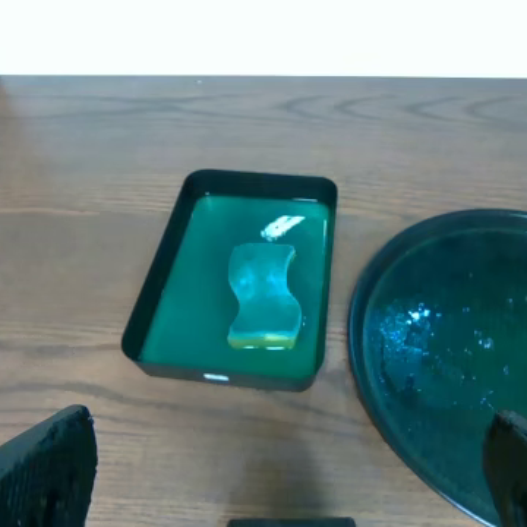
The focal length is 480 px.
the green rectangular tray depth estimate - 60.1 centimeters
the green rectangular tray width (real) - 19.4 centimeters
